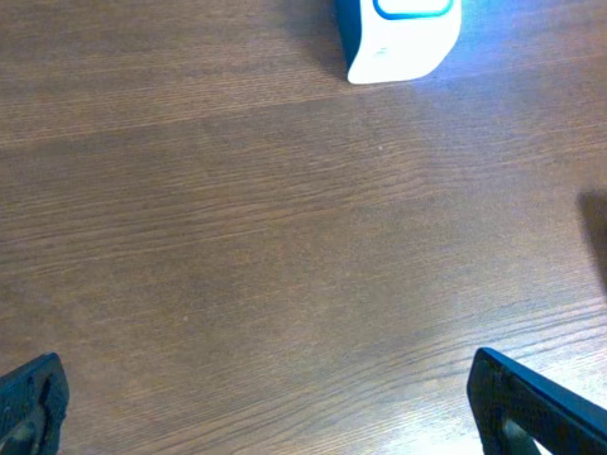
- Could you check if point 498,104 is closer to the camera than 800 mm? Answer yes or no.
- Yes
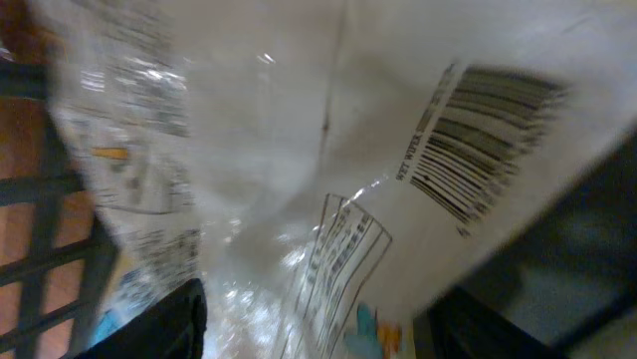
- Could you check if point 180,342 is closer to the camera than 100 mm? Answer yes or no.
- Yes
